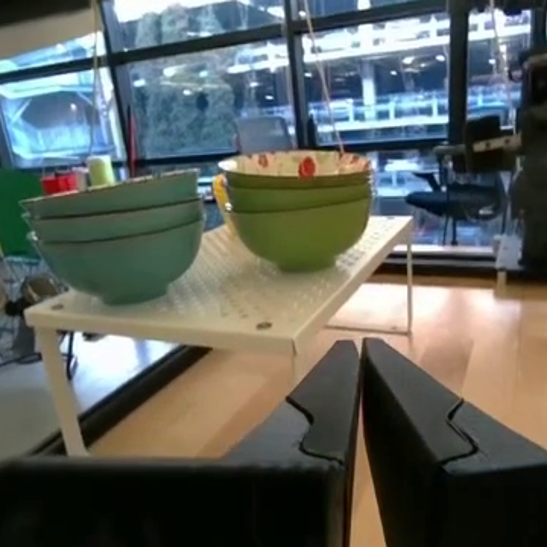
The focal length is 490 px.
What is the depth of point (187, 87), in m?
3.56
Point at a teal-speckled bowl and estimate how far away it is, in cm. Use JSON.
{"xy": [116, 225], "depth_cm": 30.2}
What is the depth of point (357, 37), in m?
3.06
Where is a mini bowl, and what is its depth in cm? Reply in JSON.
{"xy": [298, 237], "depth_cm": 36.1}
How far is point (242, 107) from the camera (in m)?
3.44
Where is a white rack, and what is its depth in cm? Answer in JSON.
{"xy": [237, 306], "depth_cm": 33.3}
